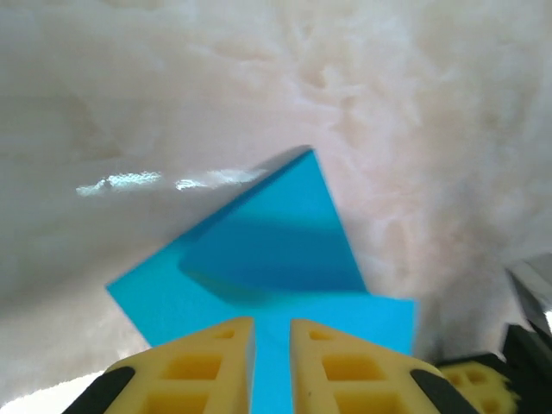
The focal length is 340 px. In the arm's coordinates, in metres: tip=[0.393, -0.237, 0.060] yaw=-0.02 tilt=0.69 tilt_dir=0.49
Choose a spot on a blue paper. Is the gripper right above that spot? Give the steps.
Blue paper: pixel (250, 254)
Going straight down, the gripper lands at: (210, 289)
Offset right in the image ≈ 0.017 m
Offset up in the image ≈ 0.010 m
Image right, in the arm's axes = (cos(yaw), sin(yaw)) = (cos(-0.02), sin(-0.02)) = (1.000, -0.020)
Image up, in the arm's axes = (-sin(yaw), cos(yaw)) = (0.020, 1.000)
Move = offset right * image right + offset up * image up = 0.017 * (1.000, -0.020) + 0.010 * (0.020, 1.000) = (0.017, 0.010) m
Target = tip + move = (0.393, -0.237) + (0.017, 0.010) = (0.410, -0.227) m
Distance to move = sqrt(0.017^2 + 0.010^2) = 0.01972 m
Lined up (within 0.02 m)? 0.01972 < 0.02, so yes
